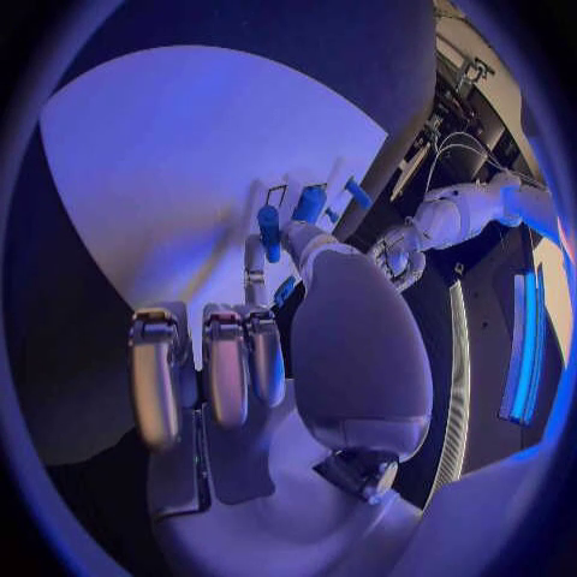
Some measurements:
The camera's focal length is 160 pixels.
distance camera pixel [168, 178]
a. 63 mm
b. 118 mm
a.
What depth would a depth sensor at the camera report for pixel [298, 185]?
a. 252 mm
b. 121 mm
b.
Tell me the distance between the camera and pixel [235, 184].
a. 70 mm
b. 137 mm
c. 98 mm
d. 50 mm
c.
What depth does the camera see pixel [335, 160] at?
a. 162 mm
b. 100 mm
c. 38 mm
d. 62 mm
a.
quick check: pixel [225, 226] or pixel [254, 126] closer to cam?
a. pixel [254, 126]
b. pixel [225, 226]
a.
